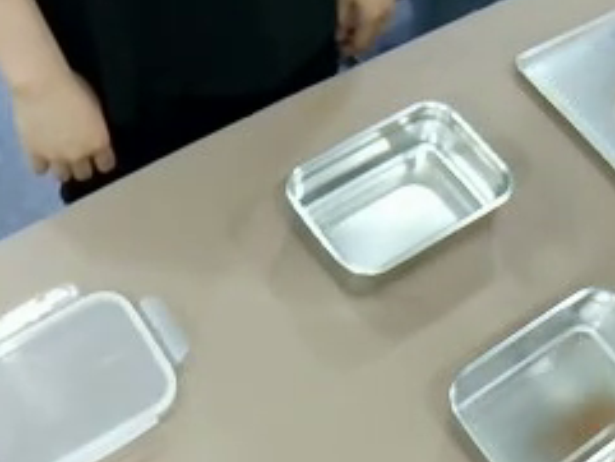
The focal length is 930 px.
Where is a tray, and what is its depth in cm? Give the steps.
Pixel: (414, 179)
Opposite edges: (314, 240), (478, 136)
Span in the image = sqrt((478 - 314)**2 + (240 - 136)**2) = 194 px
Real span ~ 18.1 cm
Depth = focal length * real span / span in the image = 930 * 18.1 / 194 = 86.8 cm
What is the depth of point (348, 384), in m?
0.772
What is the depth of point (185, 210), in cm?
84.9
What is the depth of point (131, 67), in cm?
83.8
